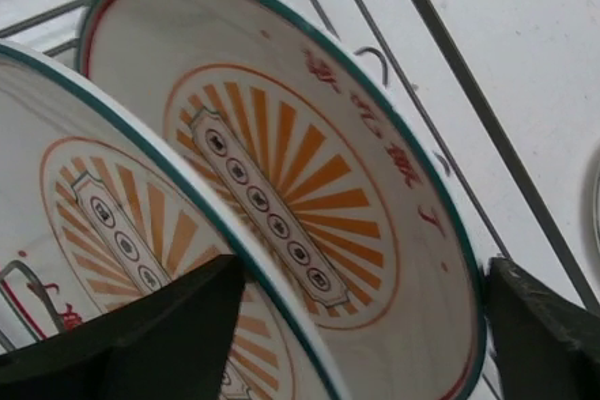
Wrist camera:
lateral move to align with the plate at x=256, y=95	Left by 3 cm.
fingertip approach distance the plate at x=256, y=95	5 cm.
